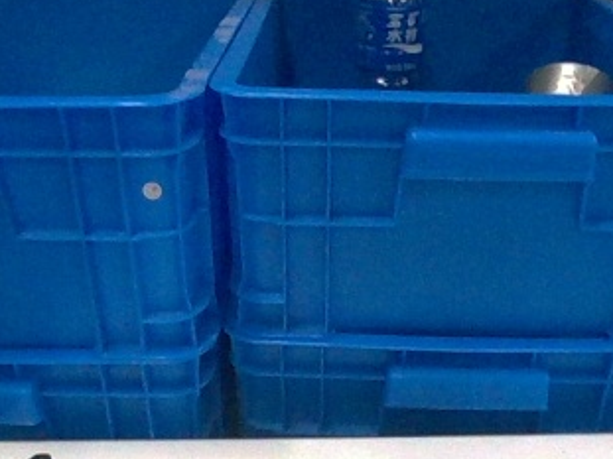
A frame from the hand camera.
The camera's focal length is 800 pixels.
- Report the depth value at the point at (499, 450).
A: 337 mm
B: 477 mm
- B
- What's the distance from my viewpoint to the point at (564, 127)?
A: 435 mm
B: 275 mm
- A
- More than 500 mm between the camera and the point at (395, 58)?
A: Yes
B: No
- A
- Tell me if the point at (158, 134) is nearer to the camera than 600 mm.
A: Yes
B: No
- A
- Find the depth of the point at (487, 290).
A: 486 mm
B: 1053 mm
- A
